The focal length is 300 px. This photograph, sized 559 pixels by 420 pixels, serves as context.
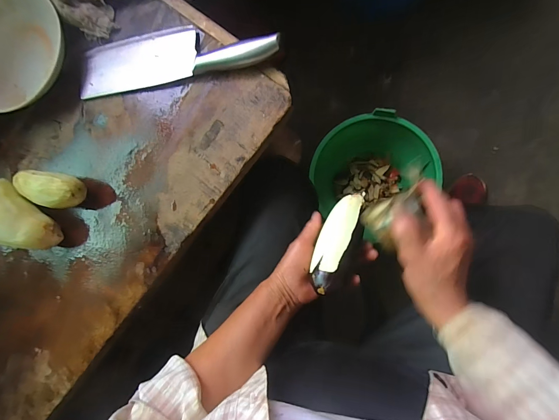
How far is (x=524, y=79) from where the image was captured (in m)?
0.833

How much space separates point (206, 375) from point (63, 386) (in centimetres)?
25.4

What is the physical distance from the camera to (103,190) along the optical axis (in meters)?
0.406

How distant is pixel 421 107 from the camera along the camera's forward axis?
2.960 ft

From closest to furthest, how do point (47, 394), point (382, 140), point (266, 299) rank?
point (266, 299) → point (47, 394) → point (382, 140)

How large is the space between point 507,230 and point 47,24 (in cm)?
69.9

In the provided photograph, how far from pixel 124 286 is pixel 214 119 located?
24.9 centimetres

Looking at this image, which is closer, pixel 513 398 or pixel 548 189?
pixel 513 398

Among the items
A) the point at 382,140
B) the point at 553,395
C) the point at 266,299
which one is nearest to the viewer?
the point at 553,395

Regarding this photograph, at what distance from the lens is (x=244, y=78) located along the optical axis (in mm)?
383

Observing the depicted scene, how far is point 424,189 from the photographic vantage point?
31.5 centimetres

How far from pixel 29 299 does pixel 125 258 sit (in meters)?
0.171

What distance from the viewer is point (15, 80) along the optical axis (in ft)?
1.451

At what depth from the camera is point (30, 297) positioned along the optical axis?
1.406 feet

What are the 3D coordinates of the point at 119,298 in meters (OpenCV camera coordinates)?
(-0.210, 0.116, 0.389)

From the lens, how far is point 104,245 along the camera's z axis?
15.98 inches

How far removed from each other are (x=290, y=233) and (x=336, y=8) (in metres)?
0.752

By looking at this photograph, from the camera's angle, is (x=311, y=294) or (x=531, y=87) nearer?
(x=311, y=294)

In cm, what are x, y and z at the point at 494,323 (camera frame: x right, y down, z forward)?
(20.0, 10.5, 27.6)

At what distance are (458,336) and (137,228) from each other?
388mm

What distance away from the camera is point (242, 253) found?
409mm

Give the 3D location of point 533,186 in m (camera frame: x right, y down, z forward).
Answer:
(0.707, -0.066, 0.824)
